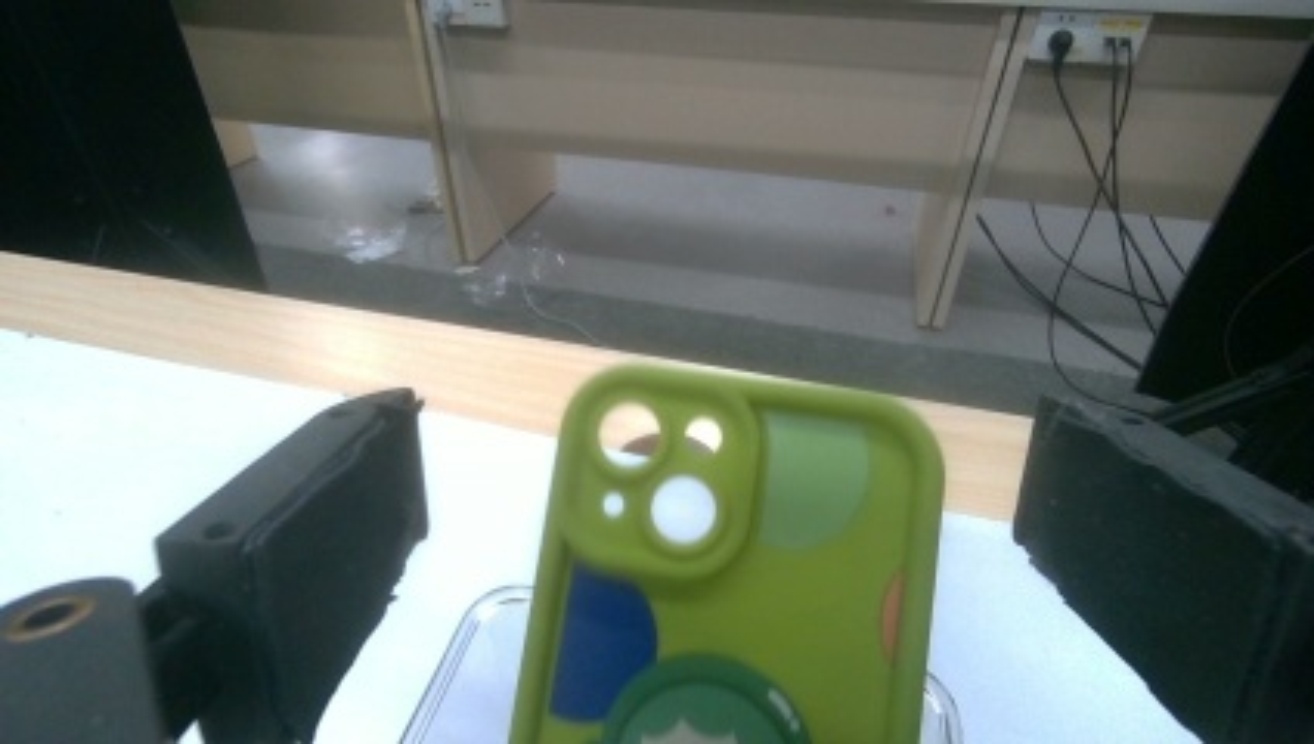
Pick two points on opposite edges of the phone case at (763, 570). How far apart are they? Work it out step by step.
Physical span ≈ 7.8 cm
Endpoints: (544, 551), (930, 586)
Span in the image = sqrt((930 - 544)^2 + (586 - 551)^2) = 388 px
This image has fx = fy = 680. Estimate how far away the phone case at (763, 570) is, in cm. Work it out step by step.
Distance = focal length * physical span / span in the image = 680 * 7.8 / 388 = 13.7 cm
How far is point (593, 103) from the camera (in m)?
1.472
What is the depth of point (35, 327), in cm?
39.7
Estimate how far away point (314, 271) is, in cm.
175.2
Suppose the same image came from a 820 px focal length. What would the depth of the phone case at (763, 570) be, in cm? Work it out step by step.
Distance = focal length * physical span / span in the image = 820 * 7.8 / 388 = 16.5 cm
